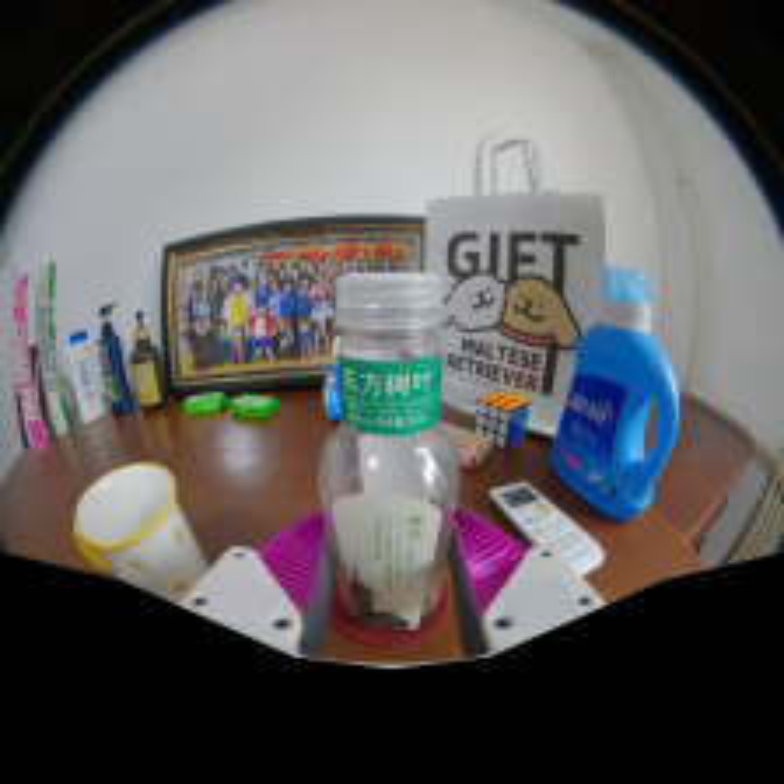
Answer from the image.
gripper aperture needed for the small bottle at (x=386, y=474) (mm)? From the image, the width of the small bottle at (x=386, y=474) is estimated at 49 millimeters.
